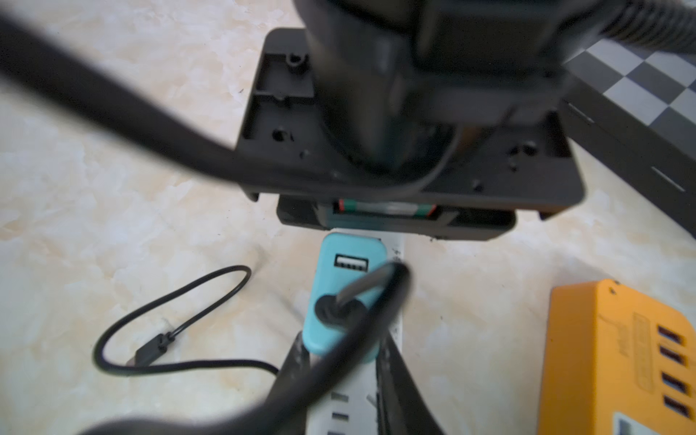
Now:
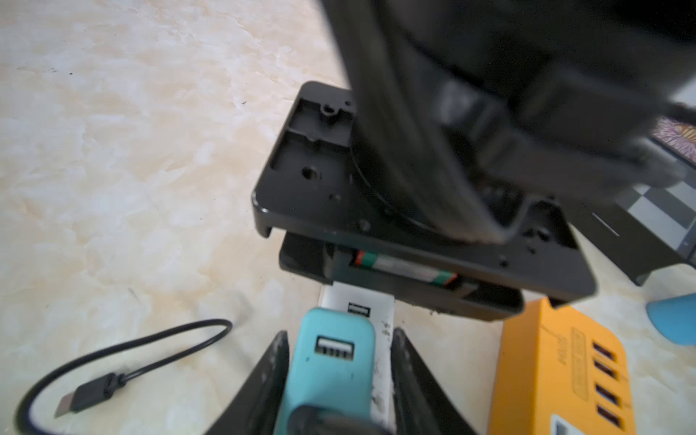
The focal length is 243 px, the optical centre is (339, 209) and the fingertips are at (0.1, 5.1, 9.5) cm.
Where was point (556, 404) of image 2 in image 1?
[619, 401]
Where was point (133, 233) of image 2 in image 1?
[155, 260]
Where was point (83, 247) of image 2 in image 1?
[110, 281]
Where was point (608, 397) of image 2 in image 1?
[675, 385]
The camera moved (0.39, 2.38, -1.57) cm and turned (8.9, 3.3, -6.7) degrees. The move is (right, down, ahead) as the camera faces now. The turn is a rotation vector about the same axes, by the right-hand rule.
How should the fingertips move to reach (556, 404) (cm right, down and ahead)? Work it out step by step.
Match in image 1: (619, 401)
Lens distortion: small
Without the rotation = (619, 401) rotated by (-8.9, -3.3, 6.7) degrees = (601, 491)
Disparity in y = 491 − 404 = 87 px
Pixels from centre = 491 − 209 = 282 px
Depth = (focal length × move down − pixels from centre × move ahead) ÷ disparity = (243 × 2.38 − 282 × (-1.57)) ÷ 87 = (578.34 − (-442.74)) ÷ 87 = 1021.08 ÷ 87 = 11.7 cm
Right of the camera ≈ 10.5 cm
Down from the camera ≈ 8.8 cm
From the fingertips = (right, down, depth) − fingertips = (10.5, 8.8, 11.7) − (0.1, 5.1, 9.5) = (10.4, 3.7, 2.2) cm
Between the fingers? no
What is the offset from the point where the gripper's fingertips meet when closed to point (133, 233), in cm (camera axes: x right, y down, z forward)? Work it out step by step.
Match in image 1: (155, 260)
Lens distortion: small
Without the rotation = (155, 260) rotated by (-8.9, -3.3, 6.7) degrees = (116, 279)
Disparity in y = 279 − 233 = 46 px
Pixels from centre = 279 − 209 = 70 px
Depth = (focal length × move down − pixels from centre × move ahead) ÷ disparity = (243 × 2.38 − 70 × (-1.57)) ÷ 46 = (578.34 − (-109.9)) ÷ 46 = 688.24 ÷ 46 = 15.0 cm
Right of the camera = (x − centre x) × depth ÷ focal length = (133 − 339) × 15.0 ÷ 243 = -12.7 cm
Down from the camera = (y − centre y) × depth ÷ focal length = (233 − 209) × 15.0 ÷ 243 = 1.5 cm
From the fingertips = (right, down, depth) − fingertips = (-12.7, 1.5, 15.0) − (0.1, 5.1, 9.5) = (-12.8, -3.6, 5.5) cm
Between the fingers? no
